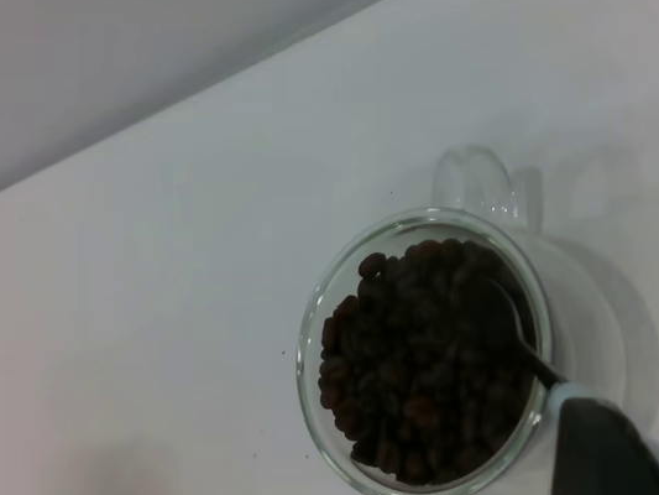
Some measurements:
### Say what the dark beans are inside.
A clear glass cup

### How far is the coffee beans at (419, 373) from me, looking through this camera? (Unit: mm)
About 227 mm

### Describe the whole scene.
A clear glass cup with a handle sits on a white surface, holding dark brown coffee beans. A spoon dips into the beans from the lower right, where a dark gripper part is visible. The rest of the surface is mostly empty, with a grey area in the upper left corner.

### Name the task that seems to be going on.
Scooping or stirring coffee beans

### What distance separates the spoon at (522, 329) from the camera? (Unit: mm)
About 218 mm

